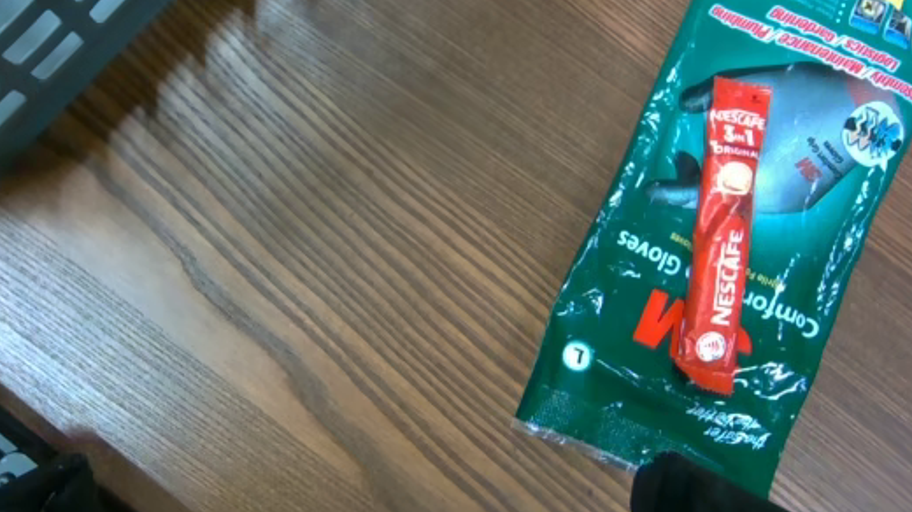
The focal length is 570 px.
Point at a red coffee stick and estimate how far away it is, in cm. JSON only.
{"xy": [742, 99], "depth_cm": 28.6}
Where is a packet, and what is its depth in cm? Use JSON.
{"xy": [807, 30], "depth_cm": 28.8}
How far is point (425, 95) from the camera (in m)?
0.303
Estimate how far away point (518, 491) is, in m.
0.296
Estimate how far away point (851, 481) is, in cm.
29.7
